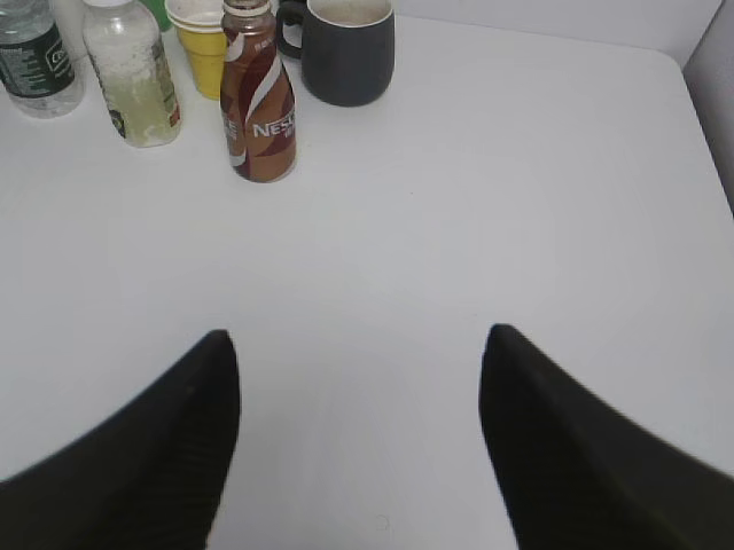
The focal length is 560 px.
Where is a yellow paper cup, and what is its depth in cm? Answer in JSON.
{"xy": [204, 39], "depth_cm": 47.9}
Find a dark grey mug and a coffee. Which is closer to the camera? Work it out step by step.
Dark grey mug: pixel (342, 47), depth: about 48.9 cm
Coffee: pixel (258, 96), depth: about 40.6 cm
Depths: 40.6 < 48.9
Closer to the camera: coffee
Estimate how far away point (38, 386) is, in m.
0.355
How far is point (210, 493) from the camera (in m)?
0.102
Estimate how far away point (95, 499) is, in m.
0.064
